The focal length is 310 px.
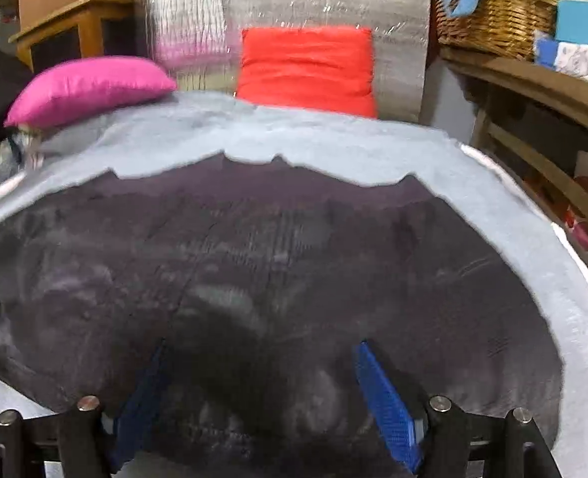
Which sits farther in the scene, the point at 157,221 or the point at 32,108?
the point at 32,108

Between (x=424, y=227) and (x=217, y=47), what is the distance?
0.972 metres

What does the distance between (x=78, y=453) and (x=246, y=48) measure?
102.7 cm

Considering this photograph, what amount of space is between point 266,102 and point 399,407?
0.817 meters

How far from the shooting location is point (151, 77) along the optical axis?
1.754 ft

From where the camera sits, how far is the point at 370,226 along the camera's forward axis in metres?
0.276

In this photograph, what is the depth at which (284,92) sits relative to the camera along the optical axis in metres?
0.775

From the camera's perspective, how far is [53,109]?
1.487 ft

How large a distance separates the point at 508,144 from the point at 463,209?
66.7 cm

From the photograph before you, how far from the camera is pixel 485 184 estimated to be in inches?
18.62

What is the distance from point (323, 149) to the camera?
0.525m

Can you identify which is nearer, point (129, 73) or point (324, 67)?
point (129, 73)

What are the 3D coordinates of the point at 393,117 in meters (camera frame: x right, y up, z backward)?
(0.352, 0.419, -0.973)

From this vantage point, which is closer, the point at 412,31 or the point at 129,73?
the point at 129,73

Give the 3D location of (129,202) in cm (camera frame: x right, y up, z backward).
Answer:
(-17.3, 4.1, -29.3)

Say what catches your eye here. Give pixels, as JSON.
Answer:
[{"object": "sheet", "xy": [581, 330]}]

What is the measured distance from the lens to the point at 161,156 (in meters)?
0.484

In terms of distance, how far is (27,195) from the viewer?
41.5 centimetres
